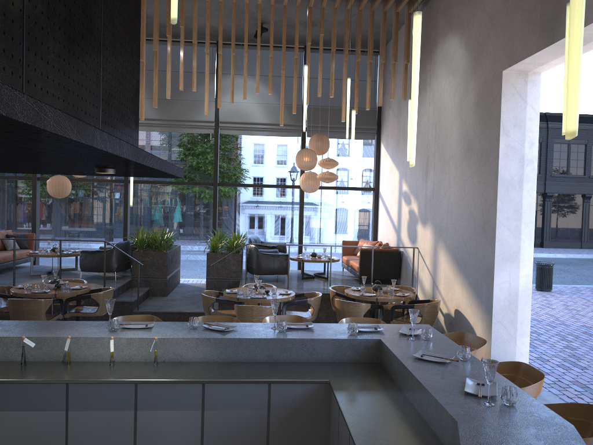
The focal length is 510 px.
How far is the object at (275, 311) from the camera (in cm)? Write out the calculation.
Edge pixels: (274, 298), (276, 329)
True size ≈ 24.9 cm
Size in pixels = √((276 - 274)² + (329 - 298)²) = 31 px
Distance = focal length · true size / size in pixels = 510 · 24.9 / 31 = 409.6 cm
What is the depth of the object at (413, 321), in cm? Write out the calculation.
Edge pixels: (413, 308), (413, 340)
True size ≈ 24.4 cm
Size in pixels = 340 - 308 = 32 px
Distance = focal length · true size / size in pixels = 510 · 24.4 / 32 = 388.9 cm
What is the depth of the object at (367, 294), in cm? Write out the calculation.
Edge pixels: (359, 294), (376, 294)
True size ≈ 25.4 cm
Size in pixels = 376 - 359 = 17 px
Distance = focal length · true size / size in pixels = 510 · 25.4 / 17 = 762.0 cm
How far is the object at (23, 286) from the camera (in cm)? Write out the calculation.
Edge pixels: (13, 287), (31, 286)
True size ≈ 25.8 cm
Size in pixels = √((31 - 13)² + (287 - 286)²) = 18 px
Distance = focal length · true size / size in pixels = 510 · 25.8 / 18 = 731.0 cm
